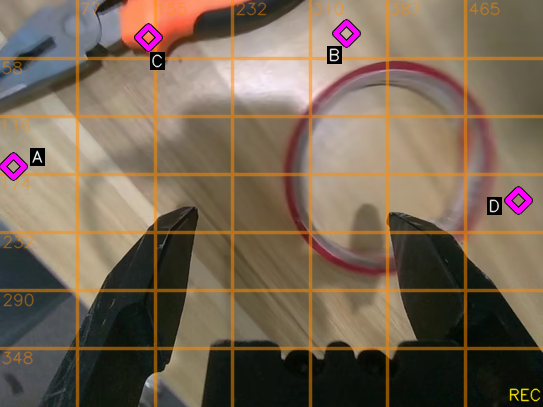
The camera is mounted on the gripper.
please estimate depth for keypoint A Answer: It's about 14.0 cm away.
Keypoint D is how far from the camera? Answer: Maybe 15.5 cm.
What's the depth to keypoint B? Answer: It's about 13.9 cm away.
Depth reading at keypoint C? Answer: 12.9 cm from the camera.
